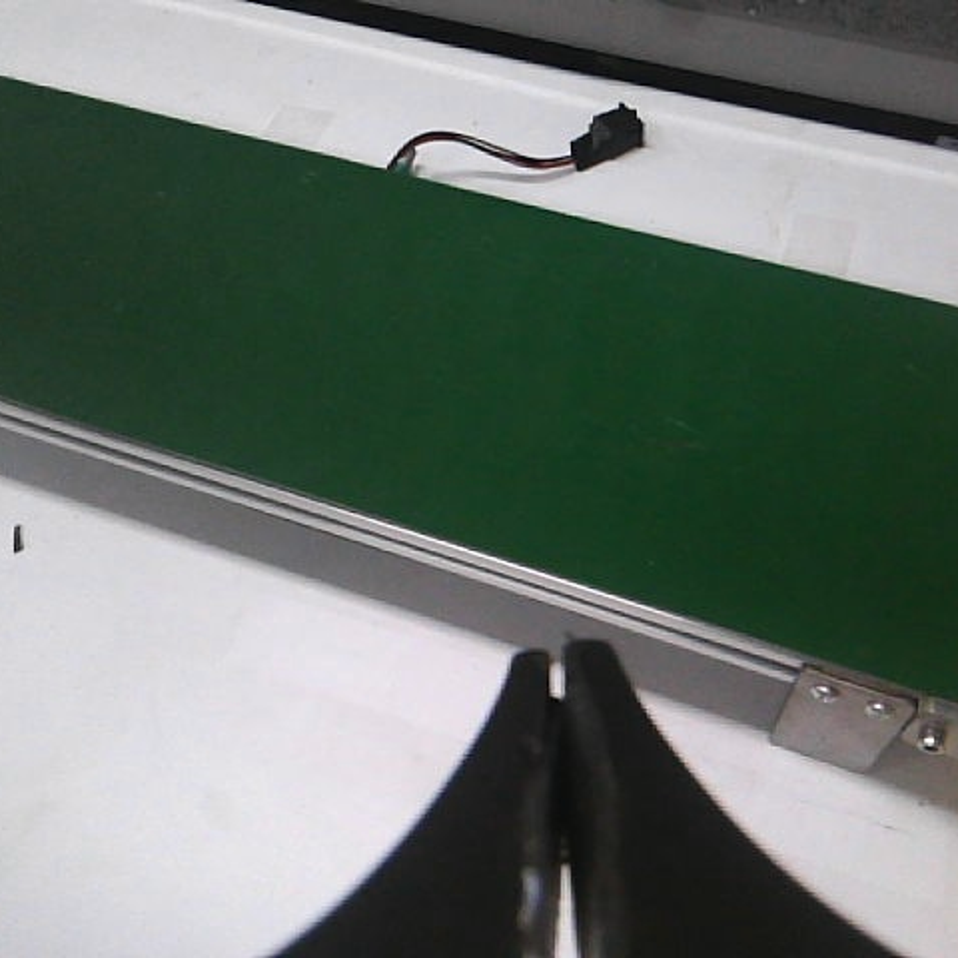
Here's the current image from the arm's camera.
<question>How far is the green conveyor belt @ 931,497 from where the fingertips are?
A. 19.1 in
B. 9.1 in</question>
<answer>B</answer>
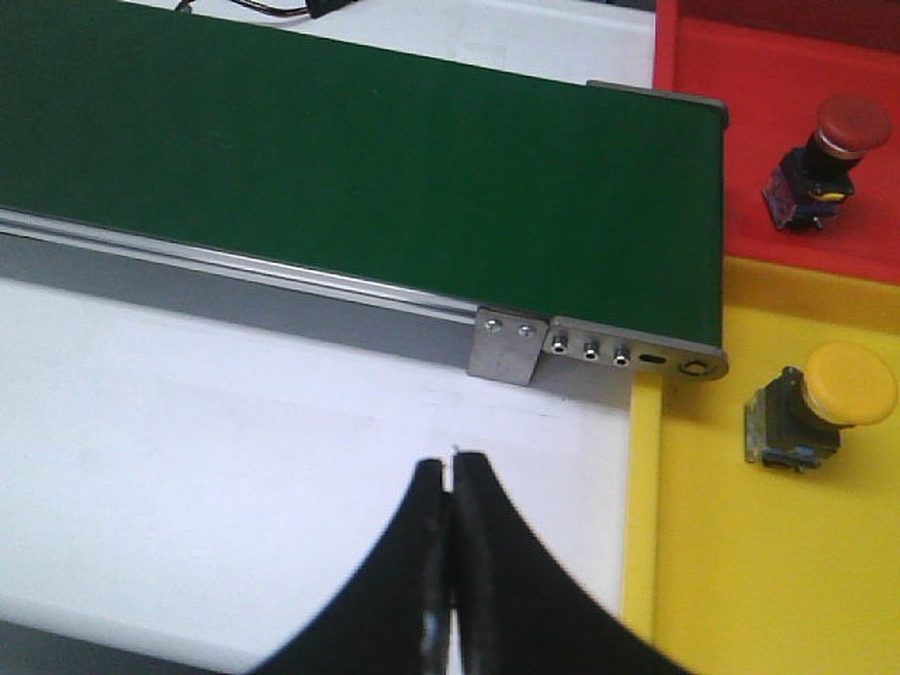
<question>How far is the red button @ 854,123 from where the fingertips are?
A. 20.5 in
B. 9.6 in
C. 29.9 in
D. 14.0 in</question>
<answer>D</answer>
